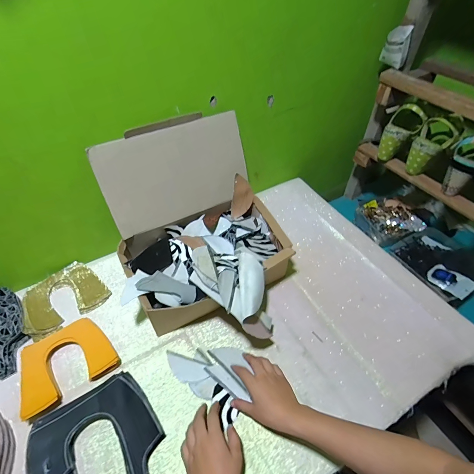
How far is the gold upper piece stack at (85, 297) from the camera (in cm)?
63.1
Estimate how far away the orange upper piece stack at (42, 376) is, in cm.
54.4
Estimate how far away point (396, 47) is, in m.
0.683
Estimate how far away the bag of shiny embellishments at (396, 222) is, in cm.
91.6
